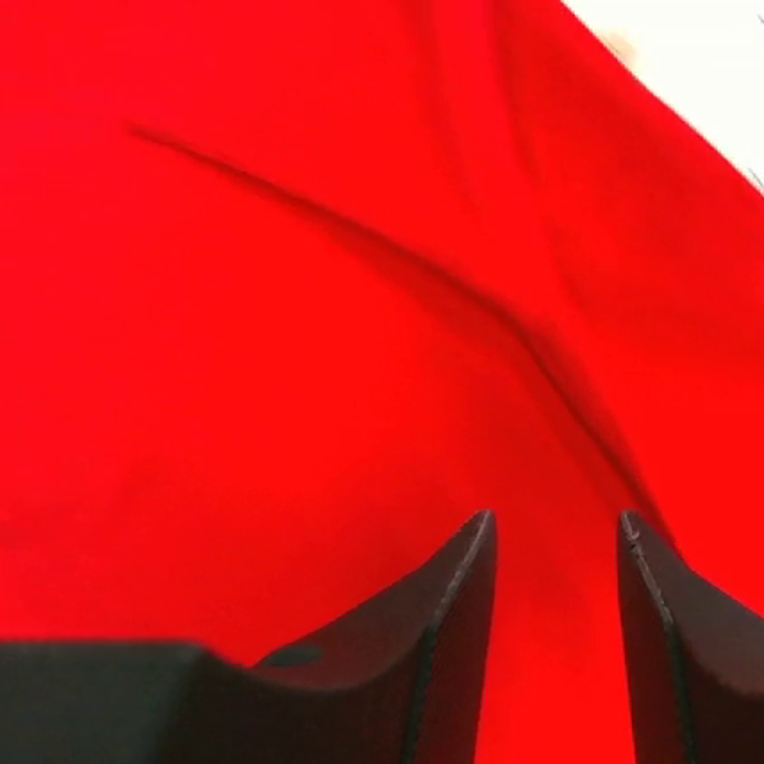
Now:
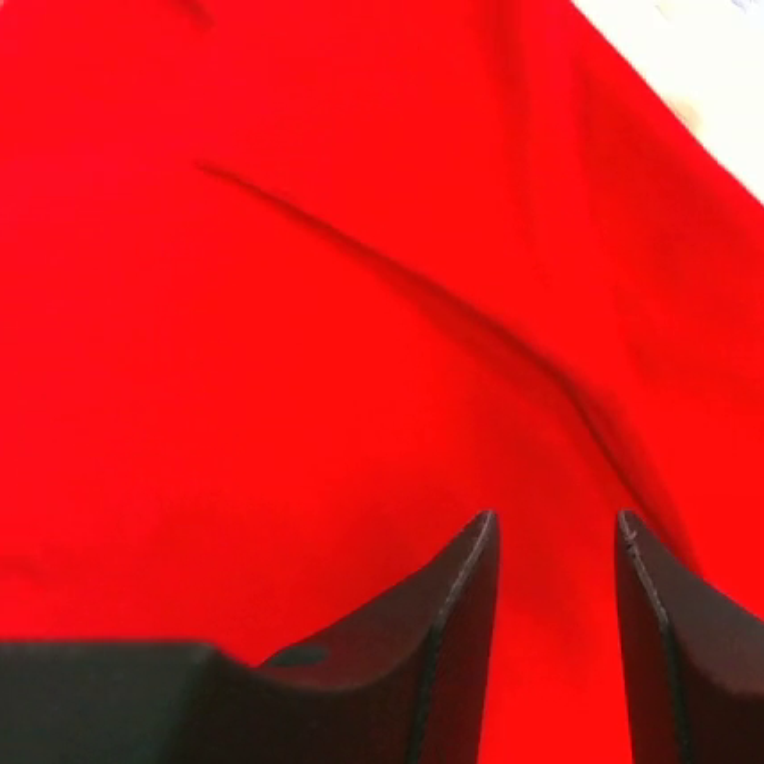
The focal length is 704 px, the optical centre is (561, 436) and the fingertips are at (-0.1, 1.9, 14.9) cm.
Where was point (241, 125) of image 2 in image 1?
[170, 86]
